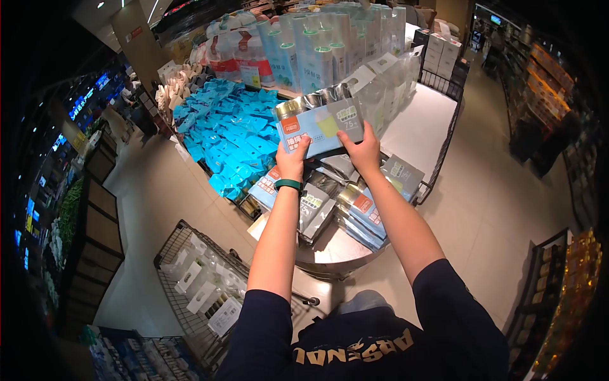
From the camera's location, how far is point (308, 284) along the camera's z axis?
1.47 m

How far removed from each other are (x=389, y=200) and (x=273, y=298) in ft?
0.97

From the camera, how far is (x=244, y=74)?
0.72 m

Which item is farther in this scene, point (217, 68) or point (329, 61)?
point (217, 68)

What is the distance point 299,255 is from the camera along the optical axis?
1.816 ft

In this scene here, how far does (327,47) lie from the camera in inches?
17.00

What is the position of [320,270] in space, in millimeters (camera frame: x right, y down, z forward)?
(38, 341, 802)

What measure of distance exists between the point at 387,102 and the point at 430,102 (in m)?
0.39

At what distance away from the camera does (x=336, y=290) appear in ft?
4.24

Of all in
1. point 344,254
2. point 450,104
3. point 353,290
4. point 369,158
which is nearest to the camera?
point 369,158

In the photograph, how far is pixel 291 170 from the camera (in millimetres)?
452

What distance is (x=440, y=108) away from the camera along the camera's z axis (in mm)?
760

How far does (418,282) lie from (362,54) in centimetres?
68.0

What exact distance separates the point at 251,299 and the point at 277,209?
0.20 m

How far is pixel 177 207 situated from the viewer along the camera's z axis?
197.2 centimetres

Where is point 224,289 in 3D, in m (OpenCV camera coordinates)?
(-0.475, 0.525, 0.885)

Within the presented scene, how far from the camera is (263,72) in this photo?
0.66 m

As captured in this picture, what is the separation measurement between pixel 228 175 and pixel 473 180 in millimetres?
1998

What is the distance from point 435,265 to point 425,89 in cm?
97.5

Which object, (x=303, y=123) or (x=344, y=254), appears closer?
(x=303, y=123)

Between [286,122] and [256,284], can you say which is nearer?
[256,284]

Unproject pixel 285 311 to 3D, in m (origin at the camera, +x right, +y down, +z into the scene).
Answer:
(-0.045, 0.201, 0.281)

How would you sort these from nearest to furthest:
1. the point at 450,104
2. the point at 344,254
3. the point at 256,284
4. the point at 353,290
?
the point at 256,284
the point at 344,254
the point at 450,104
the point at 353,290
